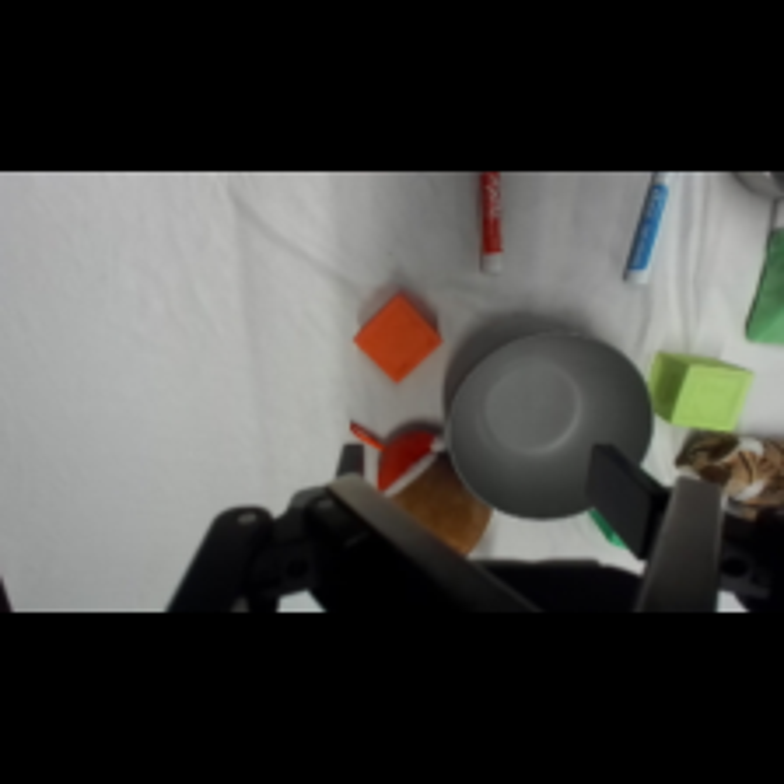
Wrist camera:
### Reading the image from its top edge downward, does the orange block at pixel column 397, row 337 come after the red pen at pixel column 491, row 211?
Yes

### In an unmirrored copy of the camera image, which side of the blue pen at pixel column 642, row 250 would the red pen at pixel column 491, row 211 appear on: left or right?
Left

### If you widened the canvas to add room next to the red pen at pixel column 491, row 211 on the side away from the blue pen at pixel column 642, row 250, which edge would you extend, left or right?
Left

